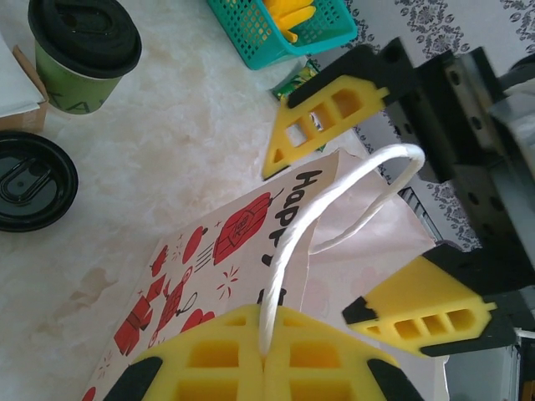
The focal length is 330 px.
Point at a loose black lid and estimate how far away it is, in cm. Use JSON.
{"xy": [33, 180], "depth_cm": 30.6}
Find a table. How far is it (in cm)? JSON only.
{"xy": [192, 125], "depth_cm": 46.0}
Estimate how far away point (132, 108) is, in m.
0.412
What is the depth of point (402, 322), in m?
0.159
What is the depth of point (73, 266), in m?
0.321
